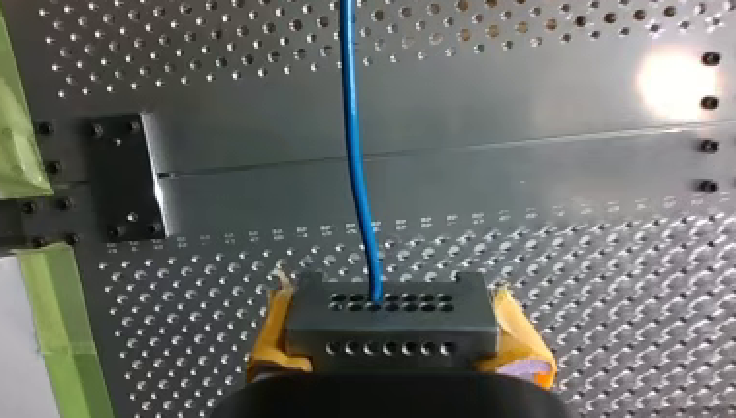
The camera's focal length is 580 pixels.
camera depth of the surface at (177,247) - 482 millimeters.
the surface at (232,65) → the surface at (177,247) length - 154 millimeters.
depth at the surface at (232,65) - 444 millimeters.
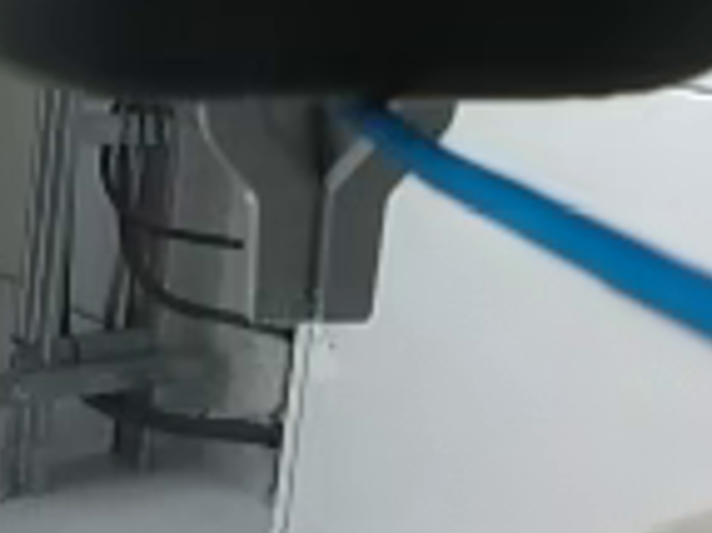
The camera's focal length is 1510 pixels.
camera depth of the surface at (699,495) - 1421 millimeters.
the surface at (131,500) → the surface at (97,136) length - 495 millimeters.
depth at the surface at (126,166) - 2042 millimeters.
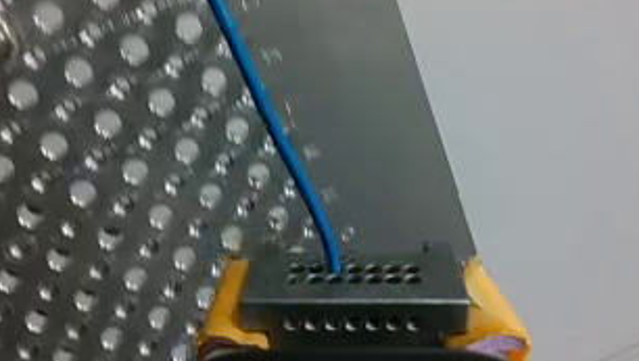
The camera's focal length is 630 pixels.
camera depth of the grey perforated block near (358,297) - 112 millimeters.
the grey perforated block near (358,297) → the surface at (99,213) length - 152 millimeters.
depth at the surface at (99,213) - 236 millimeters.
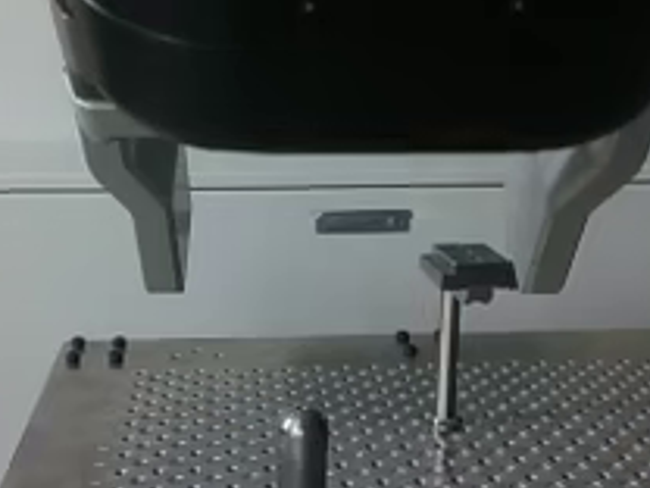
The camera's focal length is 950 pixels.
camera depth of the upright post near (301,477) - 220 millimeters.
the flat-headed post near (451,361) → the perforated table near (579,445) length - 86 millimeters.
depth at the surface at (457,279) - 512 millimeters.
